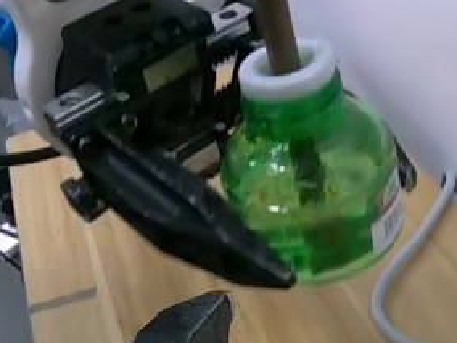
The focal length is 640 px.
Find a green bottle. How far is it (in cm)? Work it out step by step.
Position in the image: (311, 166)
Endpoints: (240, 68), (376, 262)
Apparent size = √((376 − 240)² + (262 − 68)²) = 237 px
Actual size ≈ 5.9 cm
Depth = focal length × actual size / apparent size = 640 × 5.9 / 237 = 15.9 cm
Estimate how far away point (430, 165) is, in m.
0.532
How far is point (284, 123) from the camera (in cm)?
14.7
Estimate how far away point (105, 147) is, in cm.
18.1
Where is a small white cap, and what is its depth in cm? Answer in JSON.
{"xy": [261, 86], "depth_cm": 14.1}
